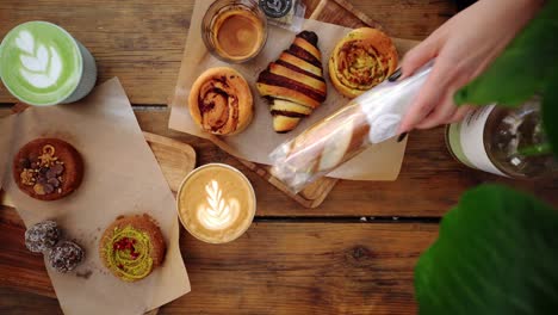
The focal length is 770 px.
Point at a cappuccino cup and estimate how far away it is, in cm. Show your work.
Position in the image: (216, 203)
Opposite edges: (197, 168), (235, 239)
Span in the image = √((235 − 197)² + (239 − 168)²) = 81 px
Real span ≈ 9.4 cm
Depth = focal length × real span / span in the image = 770 × 9.4 / 81 = 89.4 cm
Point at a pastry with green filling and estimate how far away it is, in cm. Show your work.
Position in the image: (132, 247)
Opposite edges: (112, 272), (154, 221)
Span in the image = √((154 − 112)² + (272 − 221)²) = 66 px
Real span ≈ 8.0 cm
Depth = focal length × real span / span in the image = 770 × 8.0 / 66 = 93.3 cm
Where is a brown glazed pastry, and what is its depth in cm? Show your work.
Position in the image: (295, 82)
Opposite edges: (279, 131), (309, 31)
Span in the image = √((309 − 279)² + (131 − 31)²) = 104 px
Real span ≈ 12.5 cm
Depth = focal length × real span / span in the image = 770 × 12.5 / 104 = 92.5 cm
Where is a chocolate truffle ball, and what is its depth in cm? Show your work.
Position in the image: (66, 255)
Opposite edges: (50, 263), (82, 249)
Span in the image = √((82 − 50)² + (263 − 249)²) = 35 px
Real span ≈ 4.1 cm
Depth = focal length × real span / span in the image = 770 × 4.1 / 35 = 90.2 cm
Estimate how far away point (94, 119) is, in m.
0.946
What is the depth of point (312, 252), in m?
0.935
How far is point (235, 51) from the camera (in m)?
0.947
